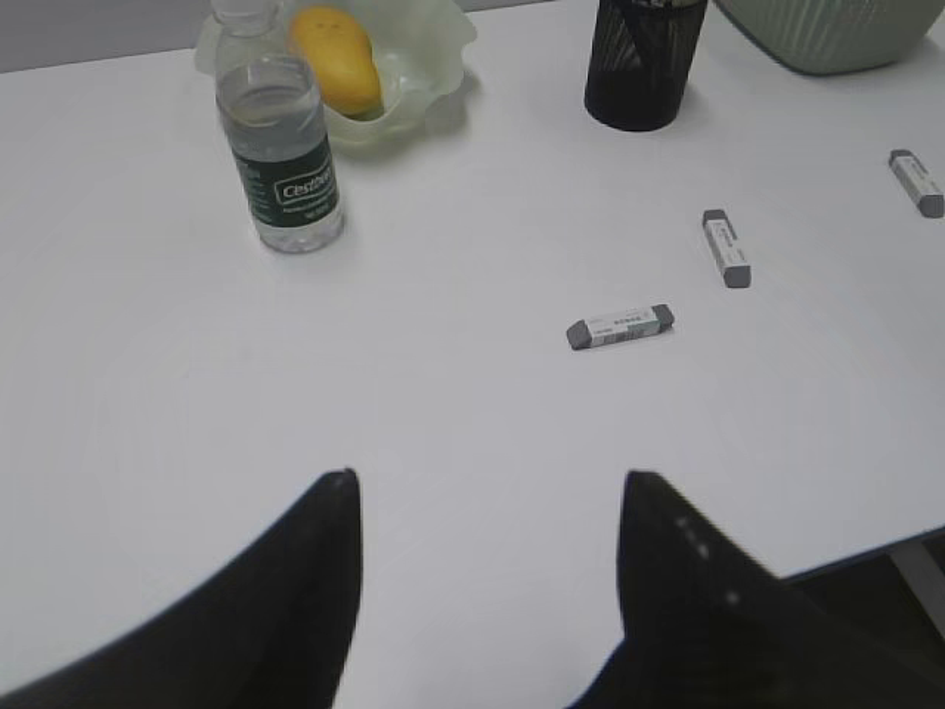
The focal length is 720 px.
What lateral offset do the fingertips have to make up to be aligned with the grey-and-white eraser located at (638, 324)? A rough figure will do. Write numbers in words.
right: ninety-five millimetres
Determine the axial distance between the fingertips and the grey-and-white eraser located at (638, 324). A rough figure will do. Write numbers in words.
three hundred nine millimetres
